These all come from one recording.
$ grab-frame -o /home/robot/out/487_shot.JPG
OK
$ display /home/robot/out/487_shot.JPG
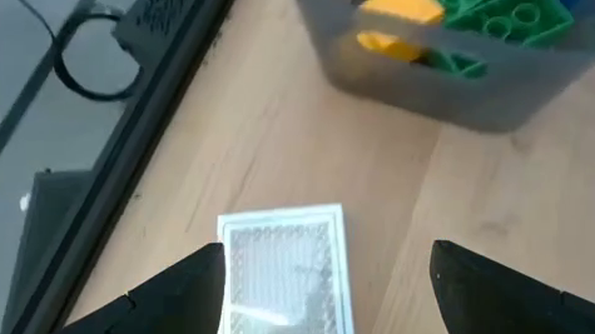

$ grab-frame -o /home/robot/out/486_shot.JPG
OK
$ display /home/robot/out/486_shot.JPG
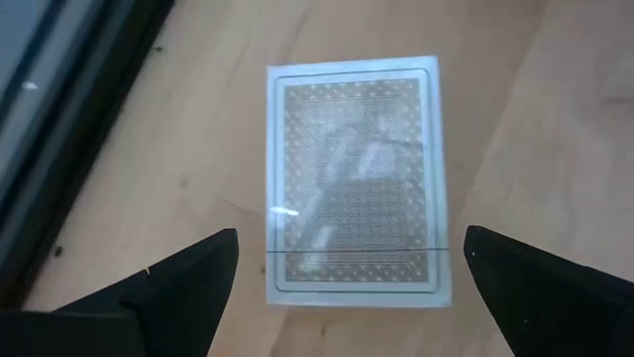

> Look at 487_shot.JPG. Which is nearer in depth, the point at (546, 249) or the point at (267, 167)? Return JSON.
{"result": "point at (546, 249)"}
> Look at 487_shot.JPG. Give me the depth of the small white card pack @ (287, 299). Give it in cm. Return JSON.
{"result_cm": 19.0}
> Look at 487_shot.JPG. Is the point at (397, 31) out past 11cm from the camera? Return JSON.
{"result": true}
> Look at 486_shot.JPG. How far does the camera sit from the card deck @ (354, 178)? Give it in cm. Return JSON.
{"result_cm": 11.6}
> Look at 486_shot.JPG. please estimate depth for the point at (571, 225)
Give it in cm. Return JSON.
{"result_cm": 12.3}
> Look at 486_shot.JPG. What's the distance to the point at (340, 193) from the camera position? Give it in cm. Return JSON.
{"result_cm": 11.6}
